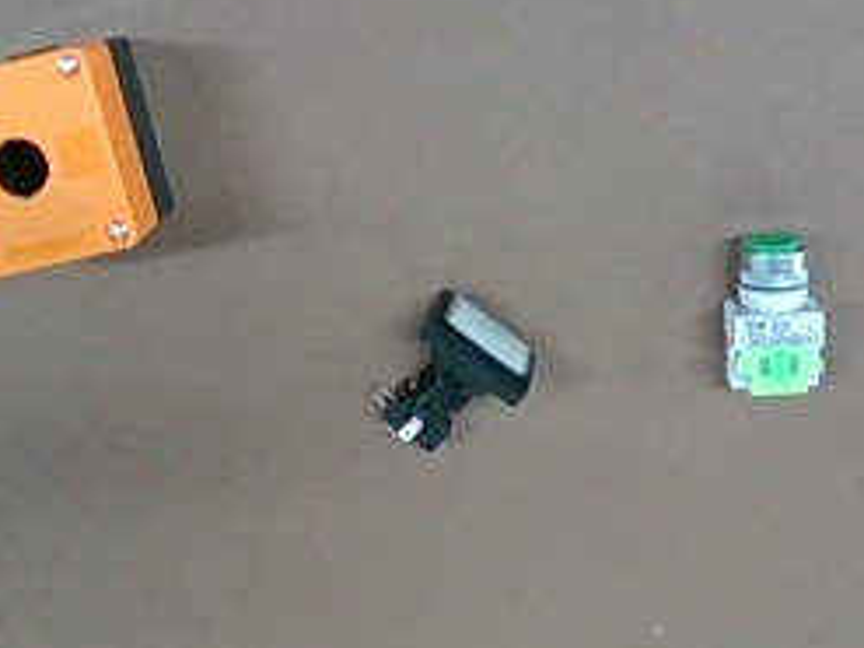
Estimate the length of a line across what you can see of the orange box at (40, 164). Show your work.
Actual size ≈ 7.6 cm
Edges: (13, 62), (66, 262)
Apparent size = sqrt((66 - 13)^2 + (262 - 62)^2) = 207 px
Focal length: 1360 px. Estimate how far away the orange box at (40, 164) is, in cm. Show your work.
Depth = focal length * actual size / apparent size = 1360 * 7.6 / 207 = 49.9 cm
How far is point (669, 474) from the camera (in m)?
0.600
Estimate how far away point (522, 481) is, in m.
0.602
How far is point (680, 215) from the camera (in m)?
0.575
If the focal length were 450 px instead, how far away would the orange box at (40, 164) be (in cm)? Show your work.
Depth = focal length * actual size / apparent size = 450 * 7.6 / 207 = 16.5 cm
